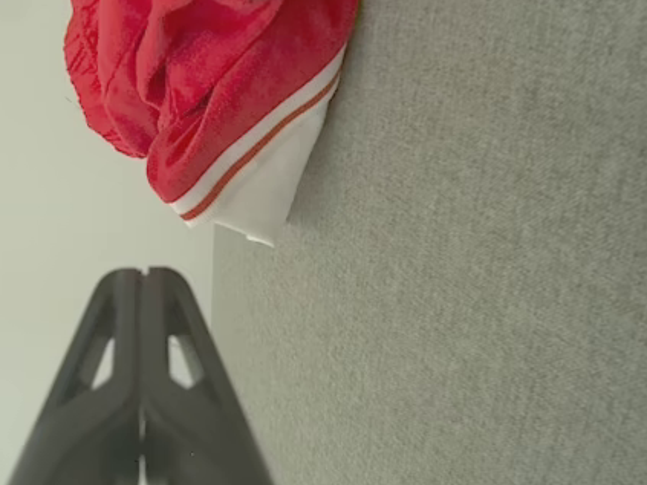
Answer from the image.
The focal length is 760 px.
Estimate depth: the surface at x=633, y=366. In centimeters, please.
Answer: It's roughly 16.9 cm from the lens.
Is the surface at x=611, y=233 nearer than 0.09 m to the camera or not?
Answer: no
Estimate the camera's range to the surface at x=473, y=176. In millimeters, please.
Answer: It's about 213 mm away.
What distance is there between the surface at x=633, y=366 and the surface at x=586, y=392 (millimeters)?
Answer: 16 mm or so.
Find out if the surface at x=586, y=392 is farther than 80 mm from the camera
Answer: yes
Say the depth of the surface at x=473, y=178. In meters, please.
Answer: Roughly 0.213 m from the viewpoint.
